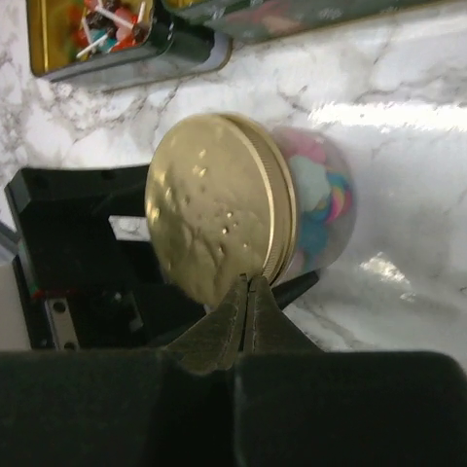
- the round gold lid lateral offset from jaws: 1.3 centimetres left
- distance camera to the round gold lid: 15.6 centimetres
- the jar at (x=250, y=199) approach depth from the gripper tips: 2.2 centimetres
